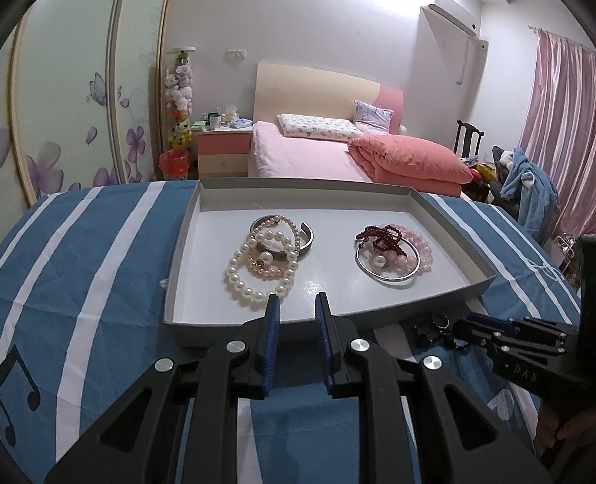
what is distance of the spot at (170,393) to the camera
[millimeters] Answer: 53 millimeters.
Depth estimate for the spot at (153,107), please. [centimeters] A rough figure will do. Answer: 150 centimeters.
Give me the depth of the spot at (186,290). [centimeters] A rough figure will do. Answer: 18 centimeters.
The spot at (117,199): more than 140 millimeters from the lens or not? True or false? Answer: True.
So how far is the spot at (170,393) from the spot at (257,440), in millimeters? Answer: 91 millimeters.
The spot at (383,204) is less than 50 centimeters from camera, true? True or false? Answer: True.
